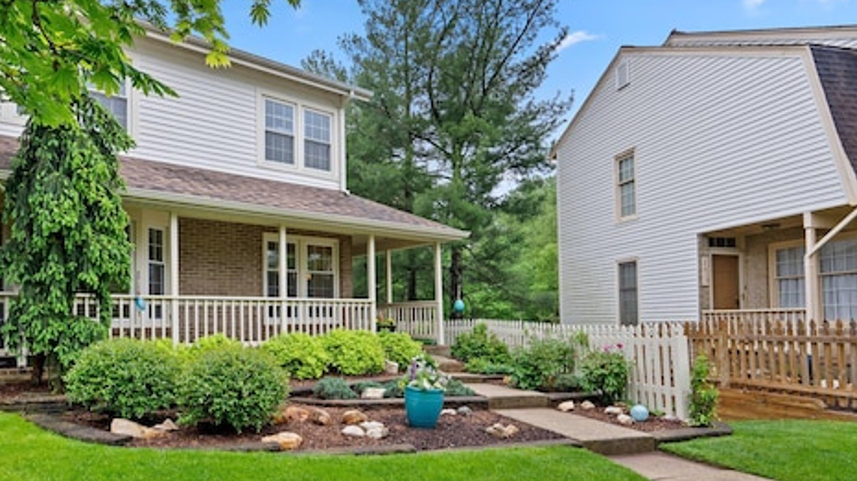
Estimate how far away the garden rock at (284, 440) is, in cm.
510.9
